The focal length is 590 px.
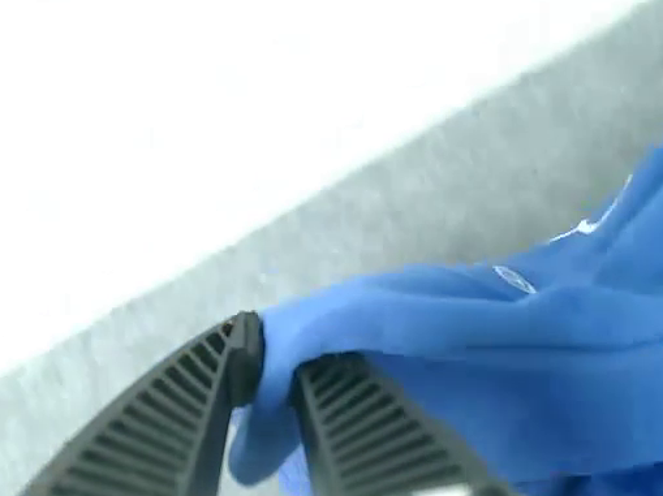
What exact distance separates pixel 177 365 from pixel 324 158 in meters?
0.293

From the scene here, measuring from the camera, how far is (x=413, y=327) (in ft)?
0.419

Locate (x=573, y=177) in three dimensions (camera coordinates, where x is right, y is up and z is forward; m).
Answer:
(0.141, 0.041, 0.353)

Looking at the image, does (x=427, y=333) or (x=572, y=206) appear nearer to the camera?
(x=427, y=333)

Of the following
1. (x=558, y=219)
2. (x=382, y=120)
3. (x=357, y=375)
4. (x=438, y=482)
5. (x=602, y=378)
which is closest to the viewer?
(x=438, y=482)

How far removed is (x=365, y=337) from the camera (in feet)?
0.399

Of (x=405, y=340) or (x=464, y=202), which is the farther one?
(x=464, y=202)

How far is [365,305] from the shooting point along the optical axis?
4.85 inches

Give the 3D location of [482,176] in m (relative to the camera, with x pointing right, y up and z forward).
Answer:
(0.094, 0.045, 0.373)

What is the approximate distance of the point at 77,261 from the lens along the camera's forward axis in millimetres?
369

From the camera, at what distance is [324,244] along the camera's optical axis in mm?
385

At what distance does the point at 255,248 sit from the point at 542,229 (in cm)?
18.2

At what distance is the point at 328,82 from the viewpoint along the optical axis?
34.6 cm

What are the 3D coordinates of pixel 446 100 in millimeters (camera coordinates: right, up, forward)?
(76, 98, 393)

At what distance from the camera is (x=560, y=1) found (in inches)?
14.61

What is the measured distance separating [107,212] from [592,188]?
0.286m

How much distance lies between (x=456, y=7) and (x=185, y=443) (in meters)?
0.318

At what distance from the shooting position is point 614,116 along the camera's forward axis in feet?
1.195

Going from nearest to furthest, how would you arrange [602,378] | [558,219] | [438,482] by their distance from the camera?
1. [438,482]
2. [602,378]
3. [558,219]

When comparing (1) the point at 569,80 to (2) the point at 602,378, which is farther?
(1) the point at 569,80

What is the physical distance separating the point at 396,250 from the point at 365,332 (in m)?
0.247

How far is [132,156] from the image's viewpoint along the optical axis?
0.334 m

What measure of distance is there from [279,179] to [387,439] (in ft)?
1.002
